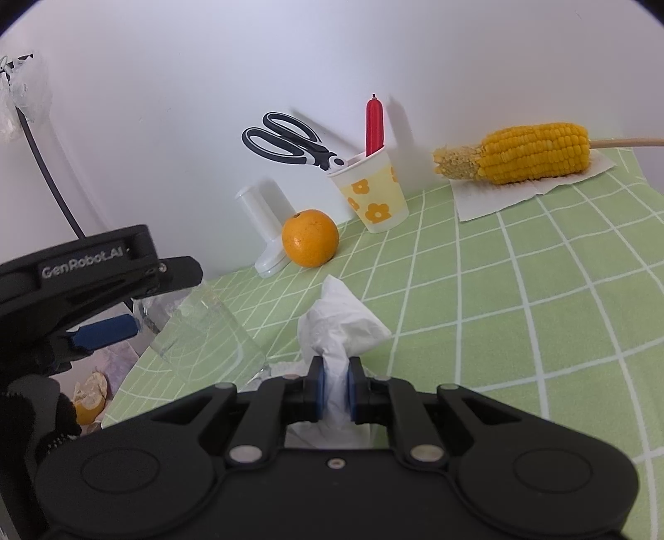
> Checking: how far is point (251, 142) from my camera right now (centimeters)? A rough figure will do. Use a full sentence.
In this image, the depth of point (251, 142) is roughly 29 centimeters.
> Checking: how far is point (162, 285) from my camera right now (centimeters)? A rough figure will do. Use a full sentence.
In this image, the depth of point (162, 285) is roughly 14 centimeters.
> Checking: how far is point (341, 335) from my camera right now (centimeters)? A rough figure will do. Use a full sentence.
In this image, the depth of point (341, 335) is roughly 13 centimeters.
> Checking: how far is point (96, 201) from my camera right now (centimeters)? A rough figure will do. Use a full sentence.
In this image, the depth of point (96, 201) is roughly 55 centimeters.
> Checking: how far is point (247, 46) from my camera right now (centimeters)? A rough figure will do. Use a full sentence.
In this image, the depth of point (247, 46) is roughly 29 centimeters.
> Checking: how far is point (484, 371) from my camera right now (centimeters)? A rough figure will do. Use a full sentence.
In this image, the depth of point (484, 371) is roughly 12 centimeters.
